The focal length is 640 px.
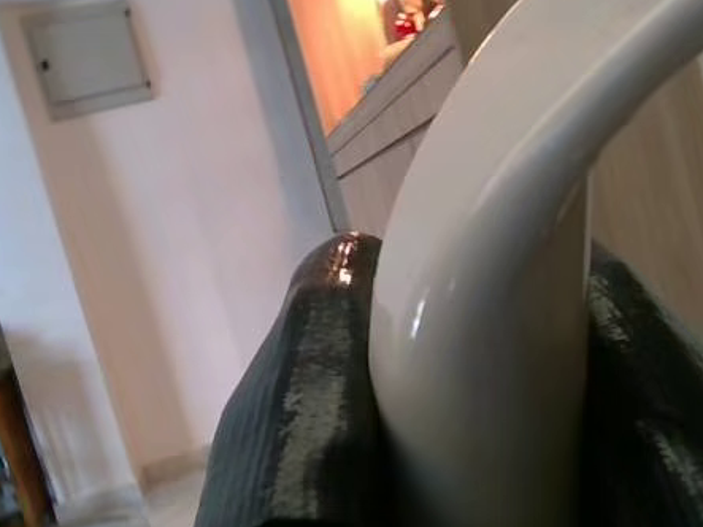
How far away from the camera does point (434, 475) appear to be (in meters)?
0.063

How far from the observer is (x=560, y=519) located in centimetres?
6.5

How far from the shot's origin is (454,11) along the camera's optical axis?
96.9cm

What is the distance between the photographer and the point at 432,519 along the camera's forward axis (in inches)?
2.55

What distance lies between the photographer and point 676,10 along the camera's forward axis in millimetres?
80

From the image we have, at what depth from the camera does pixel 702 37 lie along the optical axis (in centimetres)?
8.1

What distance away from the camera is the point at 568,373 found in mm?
63

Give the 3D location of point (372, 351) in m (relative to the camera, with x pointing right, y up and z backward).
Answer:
(0.002, -0.009, -0.068)

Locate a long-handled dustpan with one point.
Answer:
(505, 269)

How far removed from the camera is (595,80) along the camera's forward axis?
0.281ft
